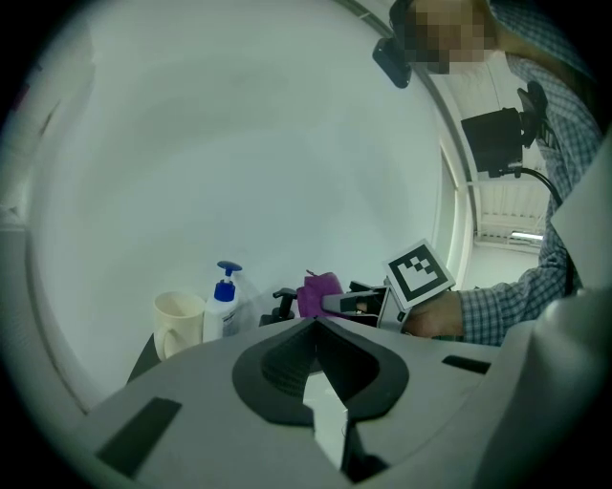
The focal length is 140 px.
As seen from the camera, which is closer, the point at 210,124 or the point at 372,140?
the point at 210,124

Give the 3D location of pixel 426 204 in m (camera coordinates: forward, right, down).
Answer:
(0.633, 0.625, -0.214)

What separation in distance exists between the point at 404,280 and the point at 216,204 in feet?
0.99

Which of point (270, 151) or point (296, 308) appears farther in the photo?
point (296, 308)

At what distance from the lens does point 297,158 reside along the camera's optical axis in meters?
0.28

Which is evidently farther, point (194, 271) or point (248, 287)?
point (248, 287)

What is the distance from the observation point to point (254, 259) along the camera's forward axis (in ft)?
0.87

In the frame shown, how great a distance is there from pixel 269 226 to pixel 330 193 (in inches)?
6.58

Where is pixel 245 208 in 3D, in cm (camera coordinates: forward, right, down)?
(24.8, -11.6, -6.6)

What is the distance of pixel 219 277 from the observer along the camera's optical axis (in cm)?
23.7

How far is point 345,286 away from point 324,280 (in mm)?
169

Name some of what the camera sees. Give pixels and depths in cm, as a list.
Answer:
- dispenser [222,305]: 18.4 cm

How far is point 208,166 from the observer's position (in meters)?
0.21

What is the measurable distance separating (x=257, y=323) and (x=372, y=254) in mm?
373

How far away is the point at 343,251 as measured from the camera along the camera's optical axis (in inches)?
14.62

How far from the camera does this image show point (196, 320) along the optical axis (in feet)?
0.55

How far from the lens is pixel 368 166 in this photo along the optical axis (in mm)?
390

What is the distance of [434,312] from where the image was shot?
132 mm
